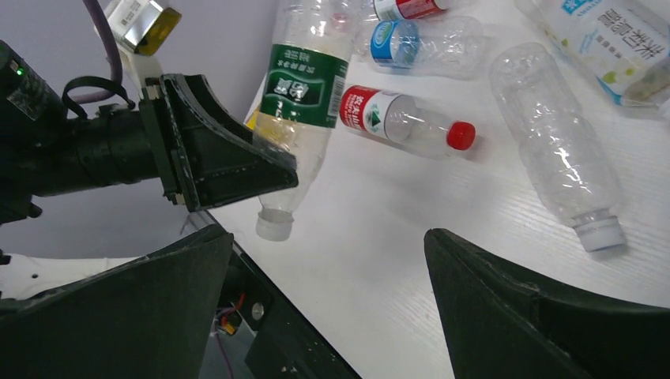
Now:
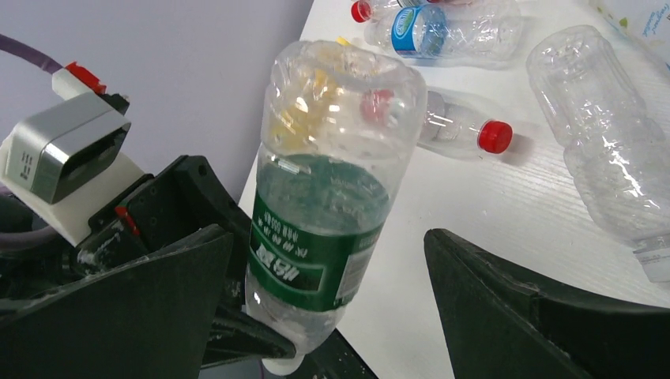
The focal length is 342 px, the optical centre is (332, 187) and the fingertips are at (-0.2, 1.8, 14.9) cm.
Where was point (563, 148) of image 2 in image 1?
[518, 144]
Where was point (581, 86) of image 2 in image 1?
[532, 91]
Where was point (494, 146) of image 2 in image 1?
[460, 143]
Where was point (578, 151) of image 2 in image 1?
[530, 143]
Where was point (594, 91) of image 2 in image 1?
[543, 95]
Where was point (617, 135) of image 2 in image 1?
[560, 131]
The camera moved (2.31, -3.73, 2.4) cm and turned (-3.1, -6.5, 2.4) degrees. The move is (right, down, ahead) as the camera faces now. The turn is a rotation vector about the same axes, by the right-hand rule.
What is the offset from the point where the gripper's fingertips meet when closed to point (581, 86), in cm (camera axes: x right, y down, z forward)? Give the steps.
Match in image 1: (532, 91)
Lens distortion: small
With the camera's turn undone = (532, 91) rotated by (3.1, 6.5, -2.4) degrees = (587, 52)
Parallax in y = 52 − 86 = -34 px
Pixels from centre = 52 − 187 = -135 px
Depth = (focal length × move down − pixels from centre × move ahead) / parallax = (342 × (-3.73) − (-135) × 2.4) / (-34) = (-1275.66 − (-324)) / (-34) = -951.66 / (-34) = 28.0 cm
Right of the camera ≈ 20.7 cm
Down from the camera ≈ -8.5 cm
From the fingertips = (right, down, depth) − fingertips = (20.7, -8.5, 28.0) − (-0.2, 1.8, 14.9) = (20.9, -10.3, 13.1) cm
Would closing now pinch that exact spot? no
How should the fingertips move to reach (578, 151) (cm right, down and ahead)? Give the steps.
Match in image 1: (530, 143)
Lens distortion: small
With the camera's turn undone = (530, 143) rotated by (3.1, 6.5, -2.4) degrees = (585, 110)
Parallax in y = 110 − 151 = -41 px
Pixels from centre = 110 − 187 = -77 px
Depth = (focal length × move down − pixels from centre × move ahead) / parallax = (342 × (-3.73) − (-77) × 2.4) / (-41) = (-1275.66 − (-184.8)) / (-41) = -1090.86 / (-41) = 26.6 cm
Right of the camera ≈ 19.5 cm
Down from the camera ≈ -2.9 cm
From the fingertips = (right, down, depth) − fingertips = (19.5, -2.9, 26.6) − (-0.2, 1.8, 14.9) = (19.7, -4.7, 11.7) cm
Would closing now pinch that exact spot? no
